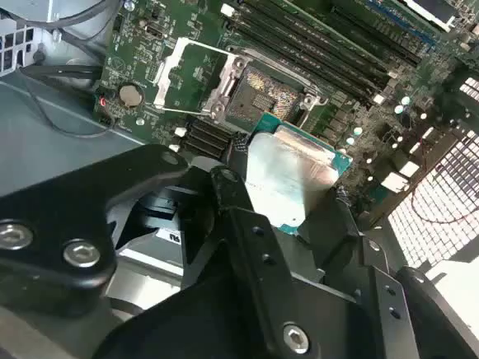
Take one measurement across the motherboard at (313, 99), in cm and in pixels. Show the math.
Real size ≈ 30.6 cm
Endpoints: (98, 99), (433, 99)
Size in the image = 433 - 98 = 335 px
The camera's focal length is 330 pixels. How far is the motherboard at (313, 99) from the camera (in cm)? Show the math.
Depth = focal length · real size / size in the image = 330 · 30.6 / 335 = 30.1 cm
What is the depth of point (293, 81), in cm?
29.5
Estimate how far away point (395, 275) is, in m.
0.113
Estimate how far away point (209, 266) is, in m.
0.093
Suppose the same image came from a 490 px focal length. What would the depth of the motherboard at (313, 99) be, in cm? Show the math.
Depth = focal length · real size / size in the image = 490 · 30.6 / 335 = 44.8 cm
